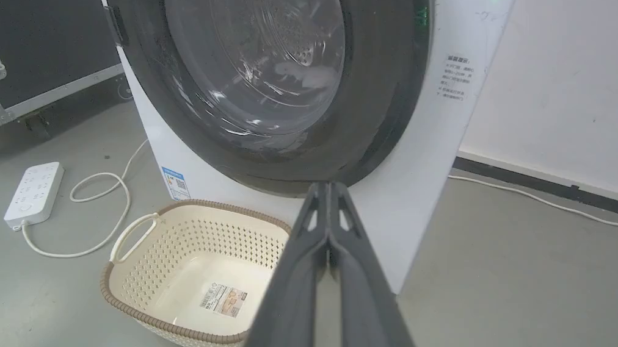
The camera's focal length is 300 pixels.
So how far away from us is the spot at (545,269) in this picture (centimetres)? 66.6cm
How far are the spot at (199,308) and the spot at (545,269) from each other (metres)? 0.775m
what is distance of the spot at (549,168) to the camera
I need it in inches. 32.3in
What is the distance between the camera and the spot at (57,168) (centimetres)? 90.8cm
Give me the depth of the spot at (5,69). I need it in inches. 33.9in
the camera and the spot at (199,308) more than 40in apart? nope
